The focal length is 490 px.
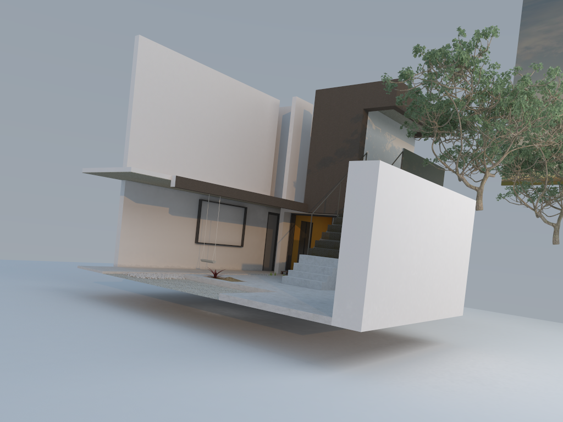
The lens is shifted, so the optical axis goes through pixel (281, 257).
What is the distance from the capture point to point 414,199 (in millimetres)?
7579

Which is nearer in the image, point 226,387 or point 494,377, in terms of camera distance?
point 226,387

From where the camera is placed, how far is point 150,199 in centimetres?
1280

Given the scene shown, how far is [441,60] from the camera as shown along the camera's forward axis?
32.7 feet

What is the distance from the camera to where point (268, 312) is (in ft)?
39.0

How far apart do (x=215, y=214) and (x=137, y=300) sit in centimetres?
410

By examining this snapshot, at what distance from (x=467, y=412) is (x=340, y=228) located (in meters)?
7.55

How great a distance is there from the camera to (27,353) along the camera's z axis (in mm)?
6227

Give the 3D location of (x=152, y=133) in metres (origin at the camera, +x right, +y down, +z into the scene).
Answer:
(-3.36, -3.22, 12.63)

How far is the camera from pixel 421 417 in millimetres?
5346

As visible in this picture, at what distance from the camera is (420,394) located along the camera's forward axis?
6.21 metres

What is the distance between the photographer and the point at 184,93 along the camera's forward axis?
13292 mm

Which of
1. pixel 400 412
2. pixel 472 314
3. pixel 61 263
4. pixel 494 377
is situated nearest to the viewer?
pixel 400 412

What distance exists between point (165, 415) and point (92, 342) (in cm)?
301

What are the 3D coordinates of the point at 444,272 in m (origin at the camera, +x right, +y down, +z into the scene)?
(2.99, 0.28, 8.89)

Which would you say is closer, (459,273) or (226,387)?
(226,387)

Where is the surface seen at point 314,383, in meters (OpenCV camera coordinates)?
(0.42, 1.62, 6.22)

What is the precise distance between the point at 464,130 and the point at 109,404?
1079cm

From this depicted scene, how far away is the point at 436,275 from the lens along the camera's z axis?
8.59 metres

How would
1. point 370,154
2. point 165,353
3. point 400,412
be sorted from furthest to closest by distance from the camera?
point 370,154
point 165,353
point 400,412

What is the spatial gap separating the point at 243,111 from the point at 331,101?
8.96 feet

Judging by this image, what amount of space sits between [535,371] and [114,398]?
6952mm

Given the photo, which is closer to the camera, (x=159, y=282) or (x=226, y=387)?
(x=226, y=387)
